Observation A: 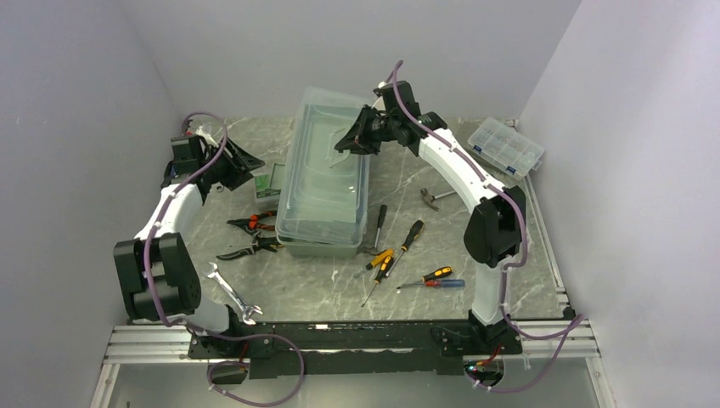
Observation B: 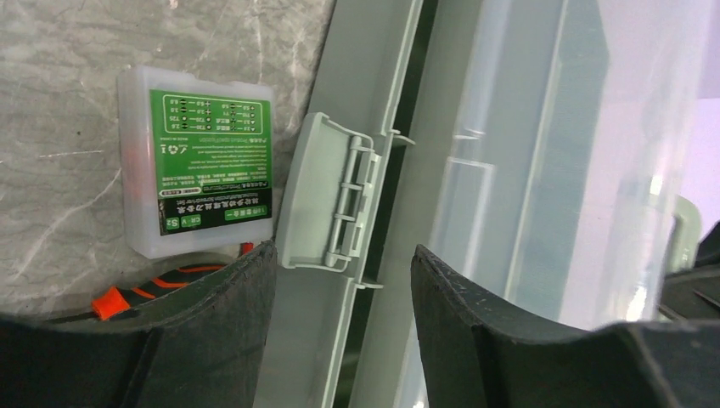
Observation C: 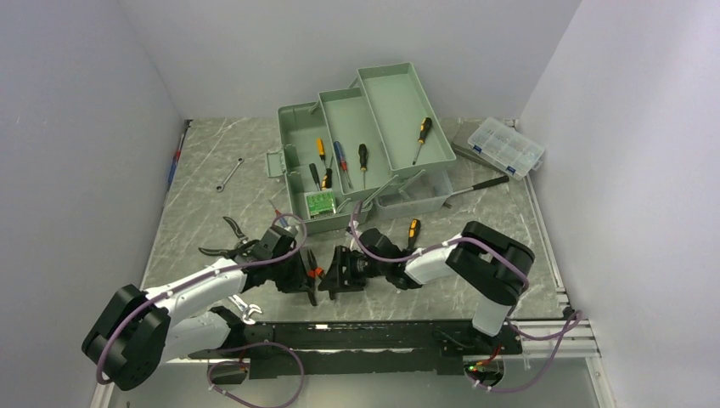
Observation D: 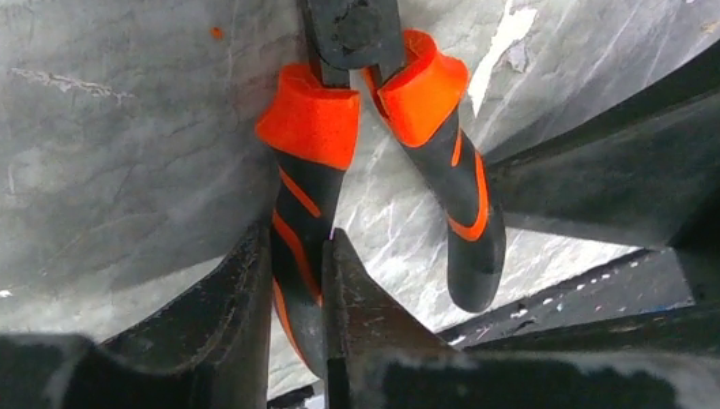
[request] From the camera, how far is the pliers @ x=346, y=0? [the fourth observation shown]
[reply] Around 10.4 centimeters
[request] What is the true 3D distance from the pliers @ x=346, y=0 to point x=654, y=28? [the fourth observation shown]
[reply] Around 13.2 centimeters
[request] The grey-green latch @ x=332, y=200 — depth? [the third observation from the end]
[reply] Around 22.6 centimeters
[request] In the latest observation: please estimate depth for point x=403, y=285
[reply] Around 20.5 centimeters
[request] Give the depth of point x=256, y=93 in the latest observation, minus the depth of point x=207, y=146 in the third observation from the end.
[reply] -9.6 centimeters
